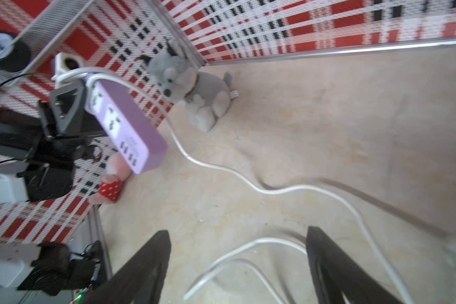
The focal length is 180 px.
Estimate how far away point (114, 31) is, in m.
0.641
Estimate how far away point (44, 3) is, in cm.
51.1
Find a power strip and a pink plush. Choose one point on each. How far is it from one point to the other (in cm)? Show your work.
Power strip: at (140, 144), depth ≈ 22.5 cm
Pink plush: at (118, 169), depth ≈ 63.0 cm
Gap in the image plane ≈ 31.2 cm
Depth gap = 63.0 − 22.5 = 40.5 cm
Total distance = √(gap in the image plane² + depth gap²) = √(31.2² + 40.5²) = 51.1 cm
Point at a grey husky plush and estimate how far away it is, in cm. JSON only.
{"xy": [189, 85], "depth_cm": 44.7}
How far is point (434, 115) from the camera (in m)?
0.257
